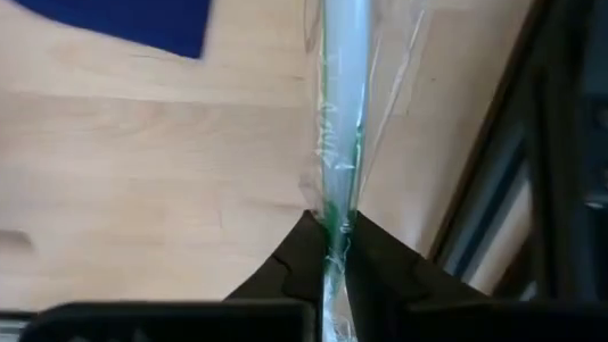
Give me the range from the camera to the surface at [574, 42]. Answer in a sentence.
The estimated depth of the surface at [574, 42] from the camera is 12.8 cm.

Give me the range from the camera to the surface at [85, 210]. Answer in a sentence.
The estimated depth of the surface at [85, 210] from the camera is 21.4 cm.

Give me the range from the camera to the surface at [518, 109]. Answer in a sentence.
The estimated depth of the surface at [518, 109] from the camera is 15.8 cm.

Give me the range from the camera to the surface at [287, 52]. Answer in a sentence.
The estimated depth of the surface at [287, 52] from the camera is 15.2 cm.

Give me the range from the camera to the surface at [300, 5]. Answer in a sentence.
The estimated depth of the surface at [300, 5] from the camera is 13.9 cm.

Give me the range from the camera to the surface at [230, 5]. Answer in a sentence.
The estimated depth of the surface at [230, 5] from the camera is 13.9 cm.

